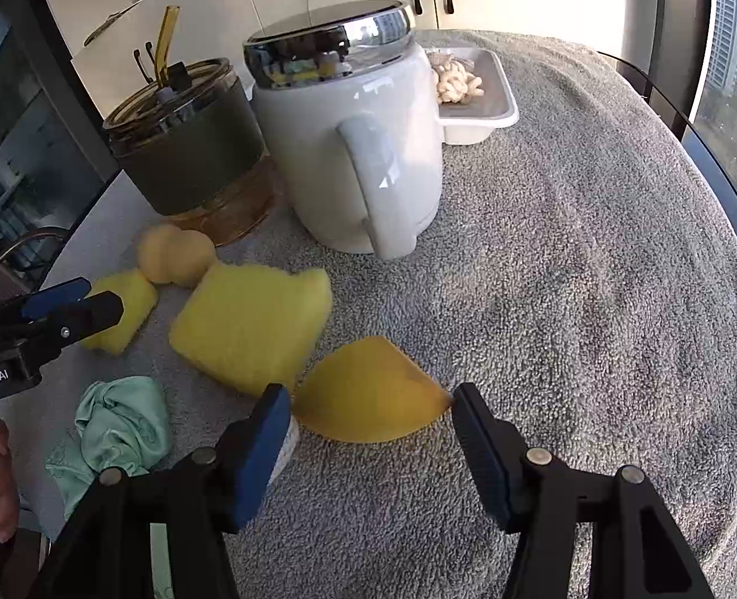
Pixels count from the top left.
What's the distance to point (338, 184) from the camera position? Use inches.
Roughly 5.6 inches
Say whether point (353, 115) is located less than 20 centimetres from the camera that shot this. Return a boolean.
True
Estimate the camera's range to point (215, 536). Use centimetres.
Roughly 5.1 centimetres
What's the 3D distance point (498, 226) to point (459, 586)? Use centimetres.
Roughly 17.6 centimetres
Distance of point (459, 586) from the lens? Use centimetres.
Roughly 9.0 centimetres
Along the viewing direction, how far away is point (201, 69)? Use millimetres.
Roughly 161 millimetres
